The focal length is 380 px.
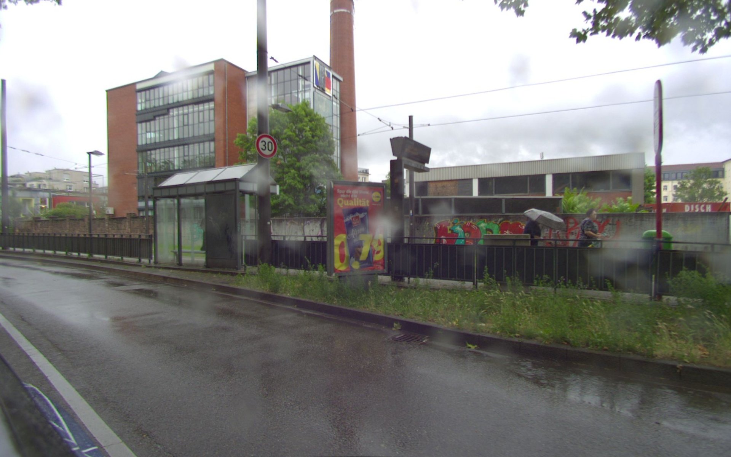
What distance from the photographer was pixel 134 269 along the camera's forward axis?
12893 millimetres

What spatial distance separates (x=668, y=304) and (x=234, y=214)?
385 inches

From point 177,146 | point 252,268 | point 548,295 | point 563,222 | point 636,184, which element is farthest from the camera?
point 177,146

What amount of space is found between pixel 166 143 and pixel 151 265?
33.9 meters

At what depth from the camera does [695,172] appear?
4696 cm

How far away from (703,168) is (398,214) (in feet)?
186

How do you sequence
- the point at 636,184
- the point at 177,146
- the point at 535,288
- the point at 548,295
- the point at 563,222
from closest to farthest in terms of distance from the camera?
the point at 548,295 → the point at 535,288 → the point at 563,222 → the point at 636,184 → the point at 177,146

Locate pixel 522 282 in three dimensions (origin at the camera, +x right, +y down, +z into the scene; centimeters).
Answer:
(267, 88, 625)

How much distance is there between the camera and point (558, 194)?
18.3 metres

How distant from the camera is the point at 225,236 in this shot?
11.1m

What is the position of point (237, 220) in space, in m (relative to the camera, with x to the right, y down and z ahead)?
(-3.51, -0.19, 10.85)

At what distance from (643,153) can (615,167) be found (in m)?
1.38

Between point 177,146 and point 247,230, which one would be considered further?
point 177,146

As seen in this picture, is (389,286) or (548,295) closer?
(548,295)

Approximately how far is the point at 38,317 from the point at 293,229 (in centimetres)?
1541

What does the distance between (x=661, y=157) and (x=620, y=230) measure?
435 inches

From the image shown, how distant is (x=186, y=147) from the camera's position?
133ft

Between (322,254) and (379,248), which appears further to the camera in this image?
(322,254)

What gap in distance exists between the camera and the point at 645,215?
15.4m

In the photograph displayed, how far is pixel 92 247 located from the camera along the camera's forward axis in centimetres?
1596

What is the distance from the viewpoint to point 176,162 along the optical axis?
41.3 meters

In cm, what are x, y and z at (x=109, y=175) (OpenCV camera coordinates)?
(-3048, -615, 4624)

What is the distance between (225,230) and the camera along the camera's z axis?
36.1 feet
